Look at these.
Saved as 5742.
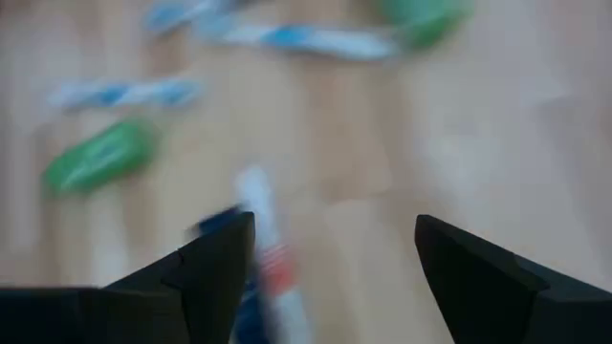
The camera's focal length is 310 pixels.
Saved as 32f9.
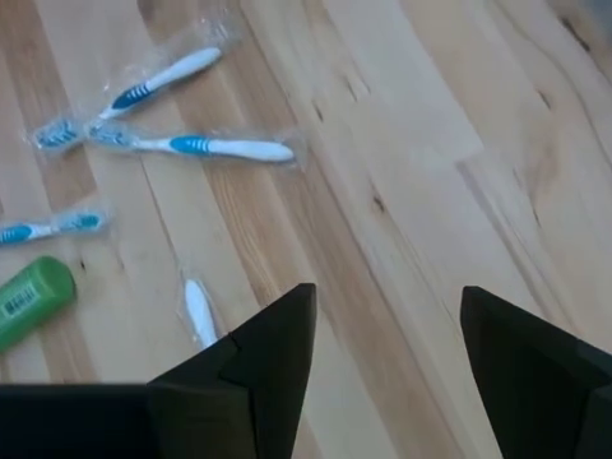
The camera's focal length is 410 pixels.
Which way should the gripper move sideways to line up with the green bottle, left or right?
left
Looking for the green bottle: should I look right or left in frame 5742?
left
